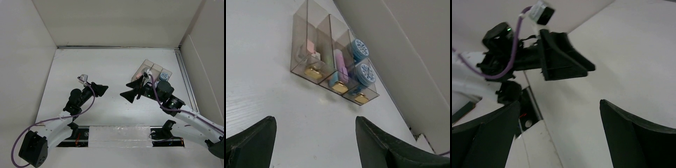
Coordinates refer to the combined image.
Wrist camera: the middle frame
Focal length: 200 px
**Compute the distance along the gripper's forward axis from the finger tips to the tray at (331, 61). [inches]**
10.8

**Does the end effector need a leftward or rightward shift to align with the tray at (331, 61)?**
right

